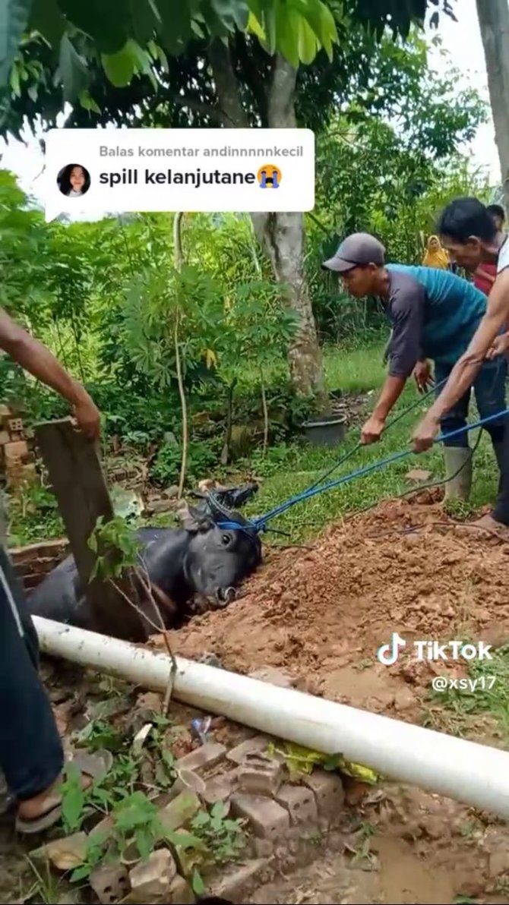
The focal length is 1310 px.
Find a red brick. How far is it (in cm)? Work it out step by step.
Pixel: (262, 815)
Opposite edges: (232, 797), (287, 830)
Size in the image = sqrt((287 - 232)**2 + (830 - 797)**2) = 64 px
Actual size ~ 18.4 cm
Distance = focal length * actual size / size in the image = 1310 * 18.4 / 64 = 376.6 cm
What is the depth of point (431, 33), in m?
4.721
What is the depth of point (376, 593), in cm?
499.5
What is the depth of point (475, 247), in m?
4.963
